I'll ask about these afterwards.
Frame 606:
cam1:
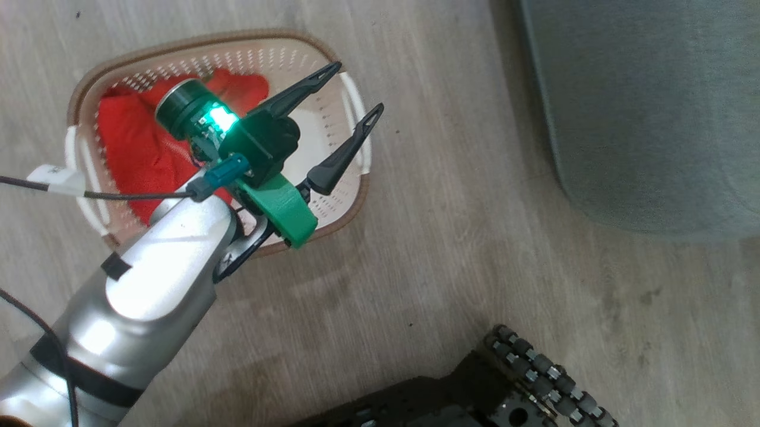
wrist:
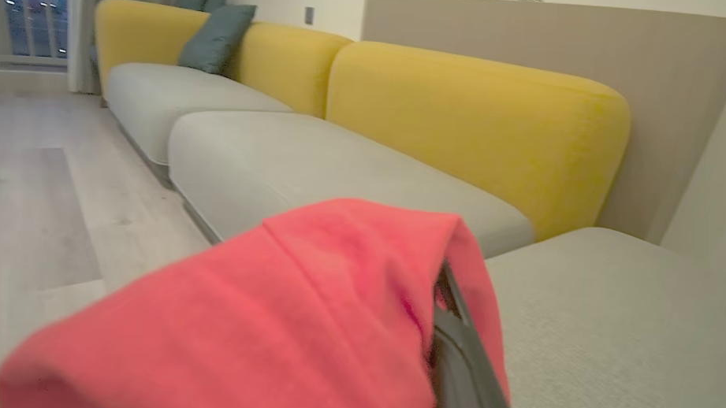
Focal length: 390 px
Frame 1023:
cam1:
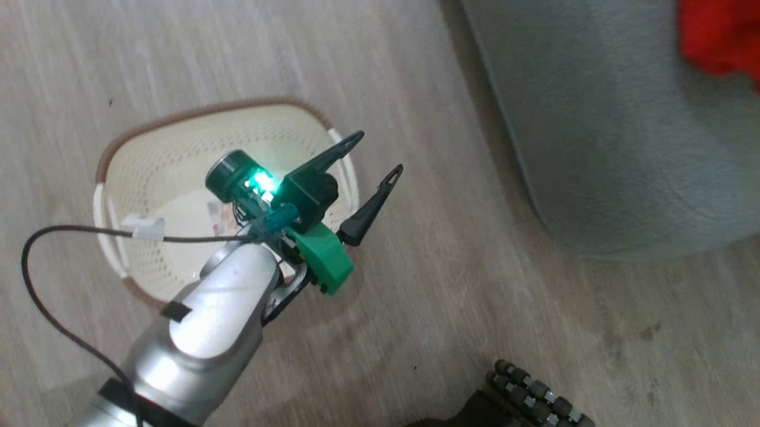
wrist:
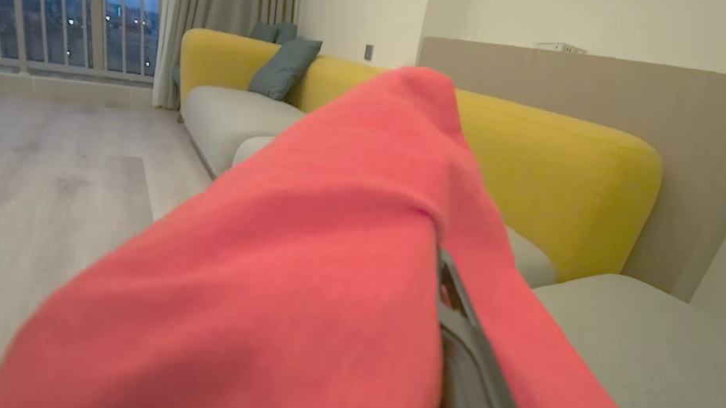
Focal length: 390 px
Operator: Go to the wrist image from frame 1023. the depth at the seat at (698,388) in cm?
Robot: Looking through the camera, the seat at (698,388) is about 53 cm away.
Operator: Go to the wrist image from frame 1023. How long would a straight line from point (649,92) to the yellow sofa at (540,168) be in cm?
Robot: The actual distance between point (649,92) and the yellow sofa at (540,168) is close to 44 cm.
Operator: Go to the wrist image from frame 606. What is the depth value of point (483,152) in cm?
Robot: From the lens, point (483,152) is about 111 cm away.
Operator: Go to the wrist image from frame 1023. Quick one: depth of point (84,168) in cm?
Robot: From the look of it, point (84,168) is 201 cm from the camera.
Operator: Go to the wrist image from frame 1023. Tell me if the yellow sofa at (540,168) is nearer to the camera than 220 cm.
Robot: Yes
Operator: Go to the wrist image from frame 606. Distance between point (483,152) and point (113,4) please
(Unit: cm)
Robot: The distance from point (483,152) to point (113,4) is 248 cm.
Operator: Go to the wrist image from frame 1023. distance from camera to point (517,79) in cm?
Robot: Point (517,79) is at a depth of 154 cm.
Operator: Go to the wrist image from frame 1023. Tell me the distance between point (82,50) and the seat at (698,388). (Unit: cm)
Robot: As the crow flies, point (82,50) to the seat at (698,388) is 440 cm.
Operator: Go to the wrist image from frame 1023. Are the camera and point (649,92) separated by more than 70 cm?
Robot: Yes
